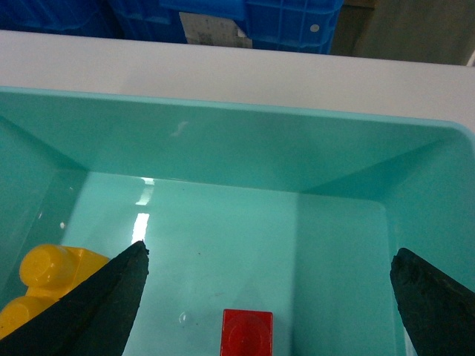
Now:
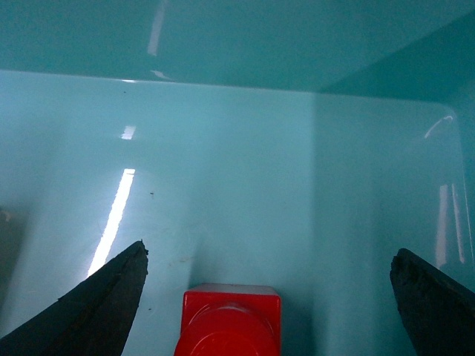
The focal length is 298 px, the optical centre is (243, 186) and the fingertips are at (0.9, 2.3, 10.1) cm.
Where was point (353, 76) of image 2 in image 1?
[323, 185]
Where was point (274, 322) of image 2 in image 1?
[269, 325]
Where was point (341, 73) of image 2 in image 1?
[314, 183]
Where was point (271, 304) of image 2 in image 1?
[267, 316]
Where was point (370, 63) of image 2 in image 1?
[333, 178]
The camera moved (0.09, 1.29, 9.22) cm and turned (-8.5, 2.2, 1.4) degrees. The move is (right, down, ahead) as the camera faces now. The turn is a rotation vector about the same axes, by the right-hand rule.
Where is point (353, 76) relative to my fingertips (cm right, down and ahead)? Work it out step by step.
Match in image 1: (323, 185)
Lens distortion: small
With the camera's turn undone = (323, 185) rotated by (8.5, -2.2, -1.4) degrees = (311, 139)
Shift in y = 139 − 76 = 63 px
Pixels from centre = 139 − 186 = -47 px
Depth = (focal length × move down − pixels from centre × move ahead) / shift = (298 × 1.29 − (-47) × 9.22) / 63 = (384.42 − (-433.34)) / 63 = 817.76 / 63 = 13.0 cm
Right of the camera = (x − centre x) × depth / focal length = (353 − 243) × 13.0 / 298 = 4.8 cm
Down from the camera = (y − centre y) × depth / focal length = (76 − 186) × 13.0 / 298 = -4.8 cm
Offset = (right, down, depth) − fingertips = (4.8, -4.8, 13.0) − (0.9, 2.3, 10.1) = (3.9, -7.1, 2.9) cm
Would the fingertips close on that exact spot? no
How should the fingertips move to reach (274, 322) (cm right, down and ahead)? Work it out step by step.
Match in image 1: (269, 325)
Lens distortion: small
With the camera's turn undone = (269, 325) rotated by (8.5, -2.2, -1.4) degrees = (259, 274)
Shift in y = 274 − 322 = -48 px
Pixels from centre = 274 − 186 = 88 px
Depth = (focal length × move down − pixels from centre × move ahead) / shift = (298 × 1.29 − 88 × 9.22) / (-48) = (384.42 − 811.36) / (-48) = -426.94 / (-48) = 8.9 cm
Right of the camera = (x − centre x) × depth / focal length = (274 − 243) × 8.9 / 298 = 0.9 cm
Down from the camera = (y − centre y) × depth / focal length = (322 − 186) × 8.9 / 298 = 4.1 cm
Offset = (right, down, depth) − fingertips = (0.9, 4.1, 8.9) − (0.9, 2.3, 10.1) = (0.0, 1.8, -1.2) cm
Would the fingertips close on that exact spot? yes
